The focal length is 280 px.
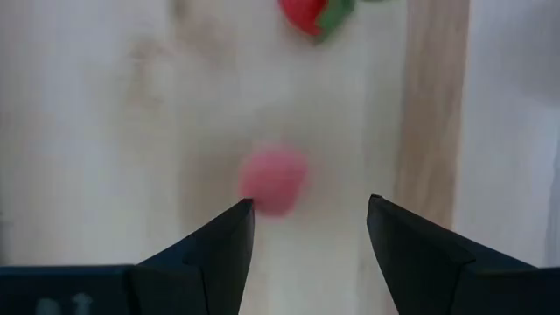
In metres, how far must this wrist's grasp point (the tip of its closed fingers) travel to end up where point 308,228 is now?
0.03

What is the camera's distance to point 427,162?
12.9cm

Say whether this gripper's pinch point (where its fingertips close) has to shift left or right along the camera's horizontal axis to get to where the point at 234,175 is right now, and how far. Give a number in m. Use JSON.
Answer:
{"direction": "left", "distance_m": 0.032}

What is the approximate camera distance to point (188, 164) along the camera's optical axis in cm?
13.3

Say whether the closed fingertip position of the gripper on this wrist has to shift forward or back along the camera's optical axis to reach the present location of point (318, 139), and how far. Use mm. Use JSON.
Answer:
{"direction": "forward", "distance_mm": 20}

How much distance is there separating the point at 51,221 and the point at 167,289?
0.443ft

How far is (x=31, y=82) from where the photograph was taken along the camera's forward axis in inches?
5.15

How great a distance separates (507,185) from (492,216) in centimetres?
1.6

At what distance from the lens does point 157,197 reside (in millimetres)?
135

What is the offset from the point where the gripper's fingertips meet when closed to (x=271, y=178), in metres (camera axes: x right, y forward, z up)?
(-0.015, 0.023, 0.010)

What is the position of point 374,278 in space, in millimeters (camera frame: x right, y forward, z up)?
(44, 136, -57)

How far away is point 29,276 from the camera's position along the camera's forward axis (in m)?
0.04

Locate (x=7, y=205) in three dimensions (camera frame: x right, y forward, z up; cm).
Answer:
(-13.6, 13.9, -2.2)

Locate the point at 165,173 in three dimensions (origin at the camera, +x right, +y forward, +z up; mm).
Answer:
(-55, 134, -6)

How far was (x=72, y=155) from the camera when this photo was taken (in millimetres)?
134

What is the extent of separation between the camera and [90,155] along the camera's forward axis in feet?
0.44

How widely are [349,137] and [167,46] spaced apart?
0.301 feet

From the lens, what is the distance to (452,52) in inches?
4.82

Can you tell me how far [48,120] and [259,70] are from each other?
103 mm

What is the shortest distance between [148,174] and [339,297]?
10.9cm

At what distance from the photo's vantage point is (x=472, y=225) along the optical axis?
0.431 ft

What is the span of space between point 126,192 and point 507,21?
18.7 cm
